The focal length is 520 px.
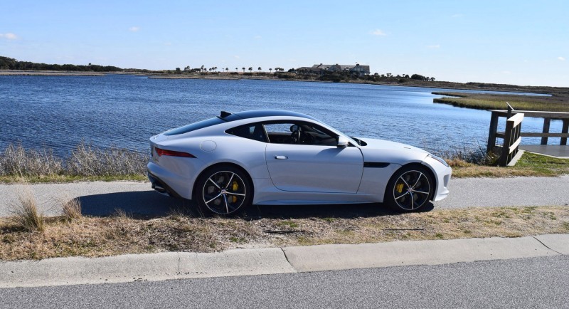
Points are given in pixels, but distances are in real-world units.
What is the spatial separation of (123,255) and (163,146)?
2056mm

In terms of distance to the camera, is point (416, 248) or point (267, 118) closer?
point (416, 248)

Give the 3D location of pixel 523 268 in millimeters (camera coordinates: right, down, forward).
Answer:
(2464, 1175, 5340)

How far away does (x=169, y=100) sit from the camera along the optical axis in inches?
2058

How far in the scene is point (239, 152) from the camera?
6703 millimetres

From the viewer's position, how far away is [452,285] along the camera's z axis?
4809 millimetres

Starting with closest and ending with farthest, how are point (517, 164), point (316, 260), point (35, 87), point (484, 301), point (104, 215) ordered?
point (484, 301), point (316, 260), point (104, 215), point (517, 164), point (35, 87)

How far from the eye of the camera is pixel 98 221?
5.92 metres

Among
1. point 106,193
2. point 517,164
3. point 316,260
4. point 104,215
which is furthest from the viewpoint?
point 517,164

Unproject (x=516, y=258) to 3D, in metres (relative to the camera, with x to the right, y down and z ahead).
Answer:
(2.55, 1.14, 5.71)

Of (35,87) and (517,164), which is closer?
(517,164)

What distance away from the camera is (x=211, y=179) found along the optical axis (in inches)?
262

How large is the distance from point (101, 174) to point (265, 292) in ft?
25.8

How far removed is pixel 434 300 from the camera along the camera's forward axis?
4.43 meters

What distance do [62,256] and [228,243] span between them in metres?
1.65

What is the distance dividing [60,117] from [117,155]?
64.6 ft

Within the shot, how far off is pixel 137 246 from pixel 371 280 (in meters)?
2.36

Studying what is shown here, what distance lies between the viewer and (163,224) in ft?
19.4

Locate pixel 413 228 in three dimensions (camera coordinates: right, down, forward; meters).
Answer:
(1.63, 0.93, 6.54)

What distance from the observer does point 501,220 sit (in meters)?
7.04

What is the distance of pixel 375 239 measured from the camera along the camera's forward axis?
5977 millimetres

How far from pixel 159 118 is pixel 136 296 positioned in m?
29.2

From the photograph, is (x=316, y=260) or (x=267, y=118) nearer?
(x=316, y=260)
